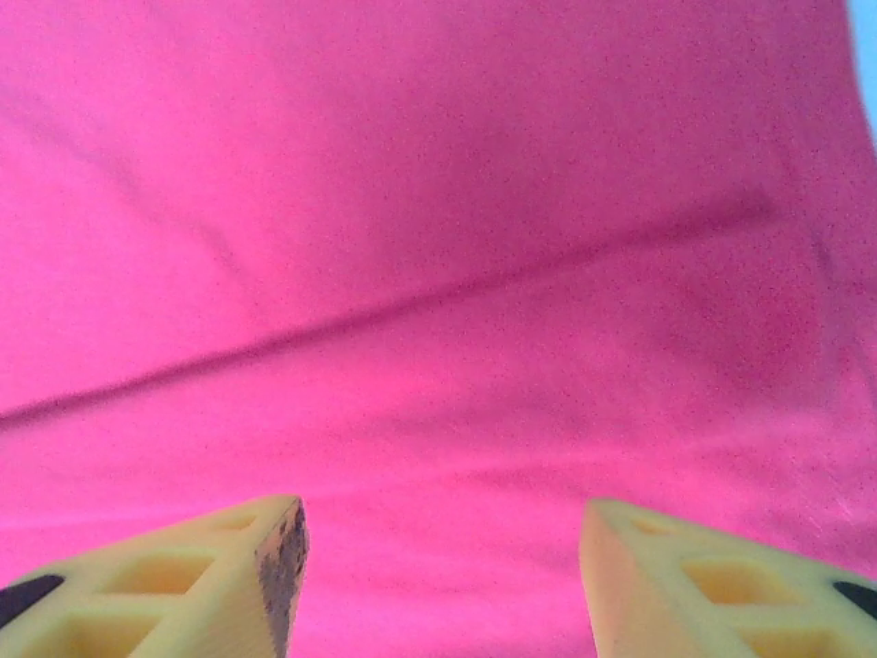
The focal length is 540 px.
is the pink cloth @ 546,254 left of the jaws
No.
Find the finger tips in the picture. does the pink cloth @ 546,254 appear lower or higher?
Higher.
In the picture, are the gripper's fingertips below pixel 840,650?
No.
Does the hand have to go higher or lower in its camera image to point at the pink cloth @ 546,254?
Up.
